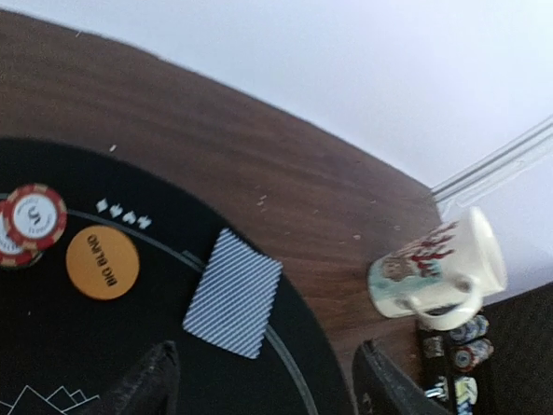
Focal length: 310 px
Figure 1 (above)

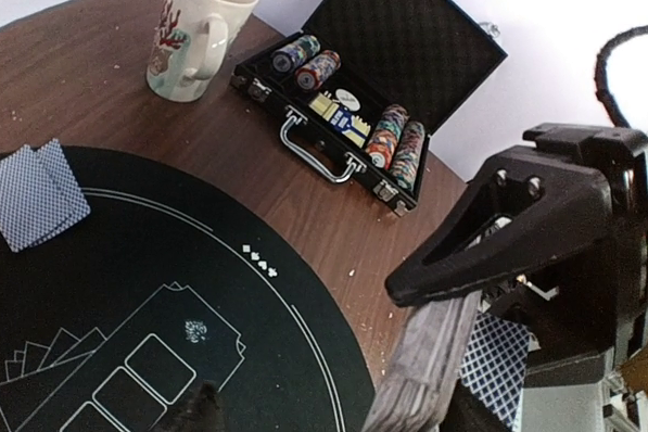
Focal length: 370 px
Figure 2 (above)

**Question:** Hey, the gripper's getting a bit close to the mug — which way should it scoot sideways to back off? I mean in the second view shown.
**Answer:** Right

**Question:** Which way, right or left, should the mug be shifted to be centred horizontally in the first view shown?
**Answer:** Left

